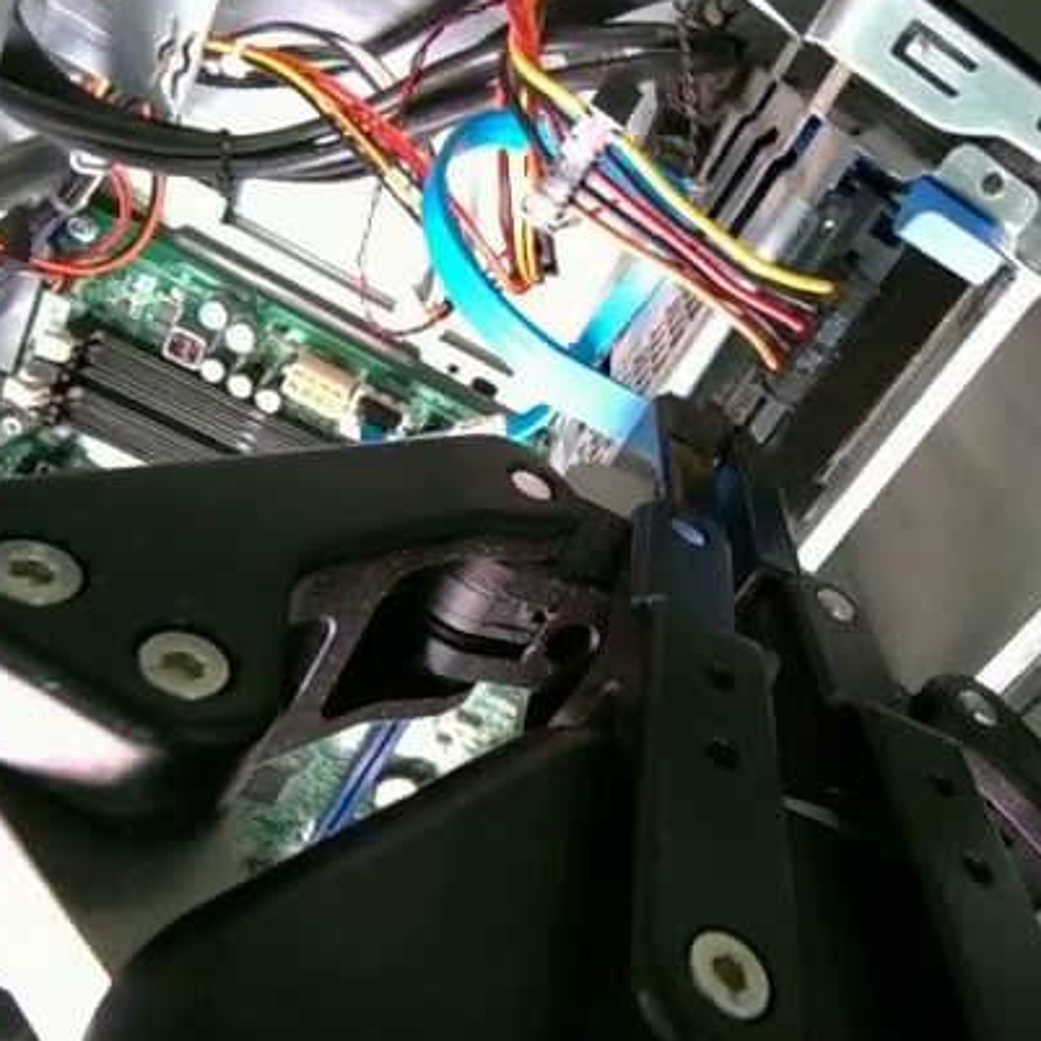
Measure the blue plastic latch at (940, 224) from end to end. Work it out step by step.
Real size ≈ 1.8 cm
Opposite edges: (904, 201), (1002, 264)
Size in pixels = √((1002 - 904)² + (264 - 201)²) = 117 px
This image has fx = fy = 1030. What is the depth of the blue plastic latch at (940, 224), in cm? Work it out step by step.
Distance = focal length × real size / size in pixels = 1030 × 1.8 / 117 = 15.8 cm
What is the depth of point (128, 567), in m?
0.075
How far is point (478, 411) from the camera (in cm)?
32.9
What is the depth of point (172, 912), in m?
0.067
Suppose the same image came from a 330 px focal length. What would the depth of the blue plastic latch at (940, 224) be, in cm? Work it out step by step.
Distance = focal length × real size / size in pixels = 330 × 1.8 / 117 = 5.1 cm
